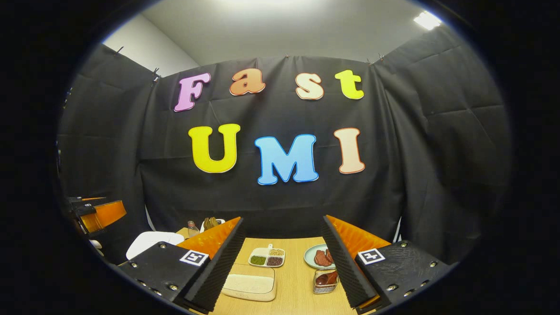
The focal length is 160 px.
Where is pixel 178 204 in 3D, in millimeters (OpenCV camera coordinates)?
(-691, 364, 835)

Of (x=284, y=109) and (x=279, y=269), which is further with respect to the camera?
(x=284, y=109)

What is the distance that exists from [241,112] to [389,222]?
1275 mm

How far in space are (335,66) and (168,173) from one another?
152.8 cm

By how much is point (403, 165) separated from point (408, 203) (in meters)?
0.285

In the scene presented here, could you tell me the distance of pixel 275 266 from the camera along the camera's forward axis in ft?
1.631

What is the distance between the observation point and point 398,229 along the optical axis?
2.360 ft

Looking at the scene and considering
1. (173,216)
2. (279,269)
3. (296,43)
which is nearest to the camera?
(279,269)

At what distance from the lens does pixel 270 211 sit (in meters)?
0.847

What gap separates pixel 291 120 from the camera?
89.7 centimetres

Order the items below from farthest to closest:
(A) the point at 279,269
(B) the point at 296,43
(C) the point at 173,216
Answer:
(B) the point at 296,43 > (C) the point at 173,216 > (A) the point at 279,269

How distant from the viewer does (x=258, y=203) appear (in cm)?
85.1

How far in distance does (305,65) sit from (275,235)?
1355 millimetres

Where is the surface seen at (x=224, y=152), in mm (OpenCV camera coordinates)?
(-329, -31, 871)

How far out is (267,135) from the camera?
2.902 feet

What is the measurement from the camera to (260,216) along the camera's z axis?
843mm

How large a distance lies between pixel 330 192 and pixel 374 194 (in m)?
0.308

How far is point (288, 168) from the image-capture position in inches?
34.25

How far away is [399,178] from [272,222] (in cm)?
87.2

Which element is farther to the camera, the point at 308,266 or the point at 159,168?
the point at 159,168

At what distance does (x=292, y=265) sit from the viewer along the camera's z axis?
19.88 inches

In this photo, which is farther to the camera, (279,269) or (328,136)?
(328,136)

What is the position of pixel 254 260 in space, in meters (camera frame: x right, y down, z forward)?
(-0.117, 0.524, 0.534)
